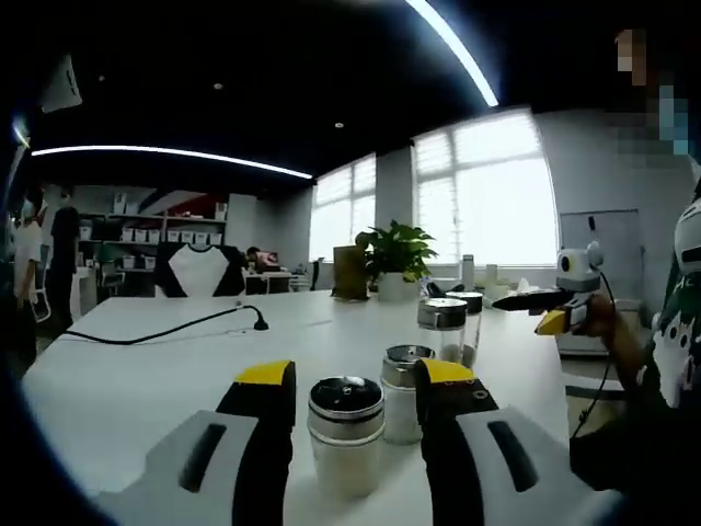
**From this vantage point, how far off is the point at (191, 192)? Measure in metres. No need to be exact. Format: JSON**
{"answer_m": 3.83}

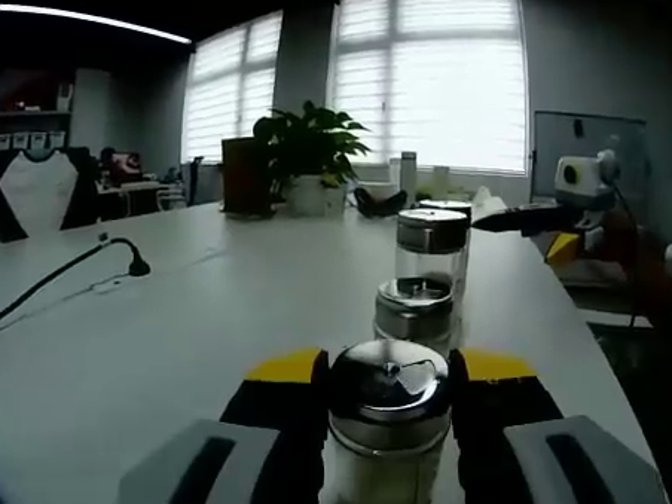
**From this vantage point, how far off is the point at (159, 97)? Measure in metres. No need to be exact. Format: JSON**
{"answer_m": 3.76}

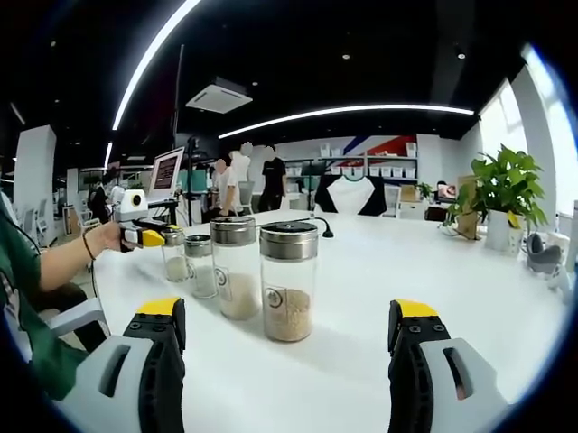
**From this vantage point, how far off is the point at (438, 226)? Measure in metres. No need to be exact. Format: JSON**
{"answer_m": 0.72}

